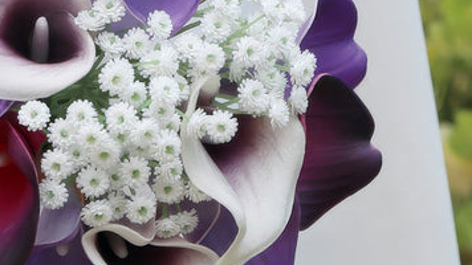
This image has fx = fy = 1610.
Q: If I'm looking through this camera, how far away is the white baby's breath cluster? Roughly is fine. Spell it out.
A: Fifty-nine centimetres
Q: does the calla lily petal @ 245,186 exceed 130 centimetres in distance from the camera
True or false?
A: False
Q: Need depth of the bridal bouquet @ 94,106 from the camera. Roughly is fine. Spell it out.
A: Sixty-one centimetres
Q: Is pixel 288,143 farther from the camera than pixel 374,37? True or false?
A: False
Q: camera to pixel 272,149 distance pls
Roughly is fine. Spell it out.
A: Sixty-three centimetres
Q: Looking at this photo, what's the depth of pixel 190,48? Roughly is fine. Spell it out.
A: Sixty-one centimetres
